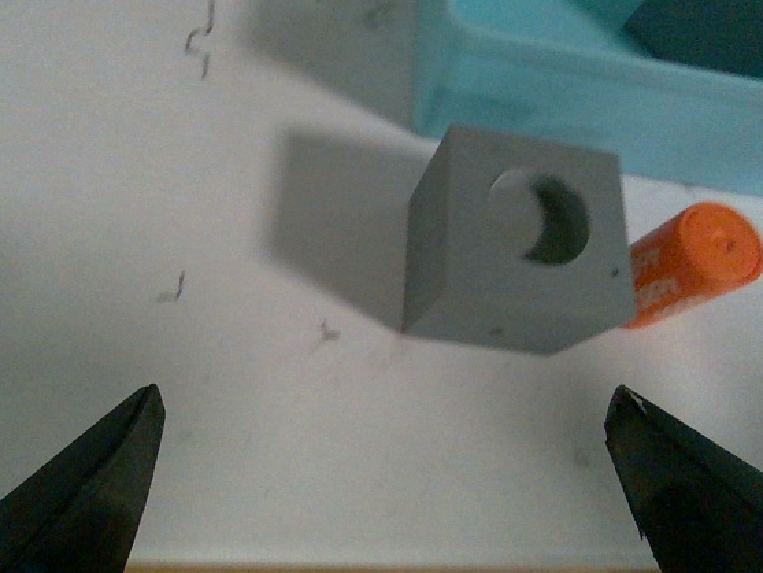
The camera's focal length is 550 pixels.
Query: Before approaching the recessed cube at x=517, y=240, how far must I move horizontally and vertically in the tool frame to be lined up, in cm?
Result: It's 8.6cm right and 4.9cm down.
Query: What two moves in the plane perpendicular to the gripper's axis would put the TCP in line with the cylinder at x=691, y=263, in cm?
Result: Move the gripper 17.1cm right and 5.8cm down.
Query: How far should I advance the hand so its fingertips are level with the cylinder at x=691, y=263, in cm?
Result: I'd say 15.6cm.
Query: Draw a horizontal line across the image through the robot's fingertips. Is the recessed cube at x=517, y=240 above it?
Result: Yes.
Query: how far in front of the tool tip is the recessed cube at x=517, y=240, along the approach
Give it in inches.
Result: I'd say 6.4in.
